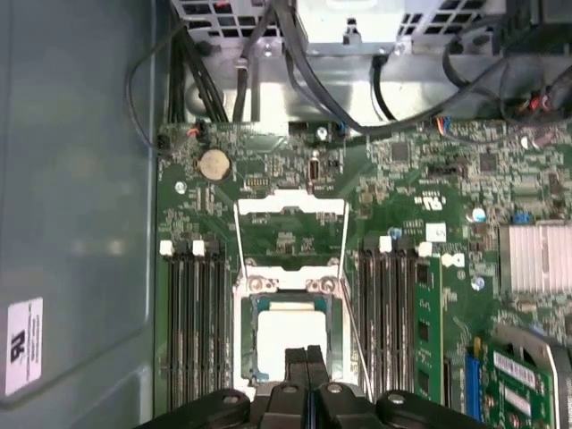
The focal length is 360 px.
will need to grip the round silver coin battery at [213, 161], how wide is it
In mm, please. around 20 mm
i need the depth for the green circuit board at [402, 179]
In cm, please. around 23.4 cm
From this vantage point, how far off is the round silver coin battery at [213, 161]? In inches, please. around 9.1 in
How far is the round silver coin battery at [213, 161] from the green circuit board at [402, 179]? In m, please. around 0.125 m
